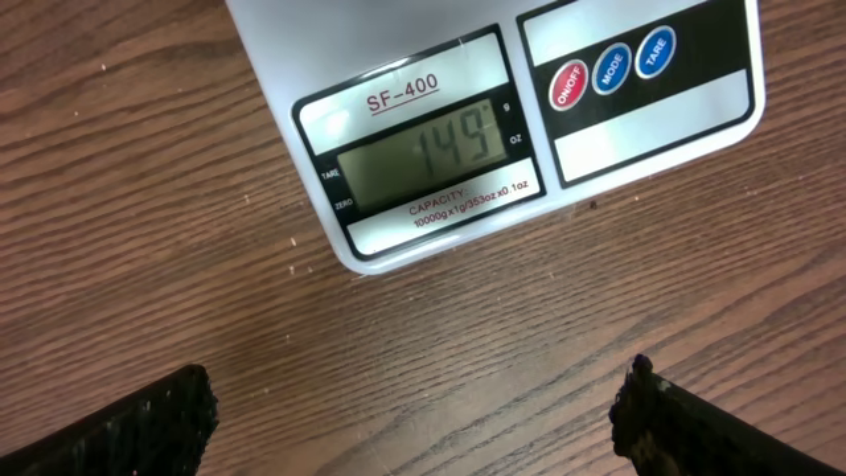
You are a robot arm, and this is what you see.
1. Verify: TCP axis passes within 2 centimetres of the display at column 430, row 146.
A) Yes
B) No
B
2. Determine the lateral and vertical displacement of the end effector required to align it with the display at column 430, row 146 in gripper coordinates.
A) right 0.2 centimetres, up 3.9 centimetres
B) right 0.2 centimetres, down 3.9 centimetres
A
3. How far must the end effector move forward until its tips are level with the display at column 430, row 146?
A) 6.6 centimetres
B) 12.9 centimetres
A
